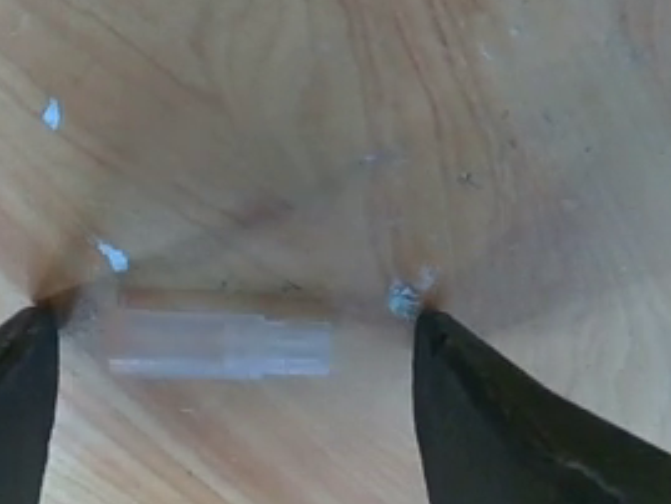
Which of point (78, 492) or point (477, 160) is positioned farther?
point (78, 492)

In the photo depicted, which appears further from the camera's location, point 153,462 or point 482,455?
point 153,462

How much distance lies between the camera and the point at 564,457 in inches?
3.67

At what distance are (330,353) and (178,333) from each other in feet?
0.079

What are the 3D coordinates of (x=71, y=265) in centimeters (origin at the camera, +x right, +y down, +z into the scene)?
(-3.9, 0.2, 13.9)

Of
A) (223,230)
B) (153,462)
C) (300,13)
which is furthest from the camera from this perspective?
(153,462)

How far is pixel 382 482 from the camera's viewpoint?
0.598ft

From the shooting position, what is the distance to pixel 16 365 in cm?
11.8

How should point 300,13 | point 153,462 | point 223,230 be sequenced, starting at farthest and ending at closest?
1. point 153,462
2. point 223,230
3. point 300,13

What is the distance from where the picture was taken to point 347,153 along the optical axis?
0.414 ft

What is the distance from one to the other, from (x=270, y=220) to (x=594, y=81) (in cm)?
4.6

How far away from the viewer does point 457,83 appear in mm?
119

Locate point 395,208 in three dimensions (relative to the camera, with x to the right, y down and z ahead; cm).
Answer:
(0.8, -0.6, 13.3)

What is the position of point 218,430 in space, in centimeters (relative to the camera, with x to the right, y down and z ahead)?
(-2.1, 3.1, 16.9)

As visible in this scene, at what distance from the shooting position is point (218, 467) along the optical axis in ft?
0.581

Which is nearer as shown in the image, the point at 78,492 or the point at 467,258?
the point at 467,258

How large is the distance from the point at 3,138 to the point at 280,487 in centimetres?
9.0

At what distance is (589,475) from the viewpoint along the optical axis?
0.292 ft

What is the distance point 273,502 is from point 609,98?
104mm

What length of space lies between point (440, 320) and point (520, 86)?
0.038 meters

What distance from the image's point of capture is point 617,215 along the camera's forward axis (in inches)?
5.35

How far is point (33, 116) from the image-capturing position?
120 mm
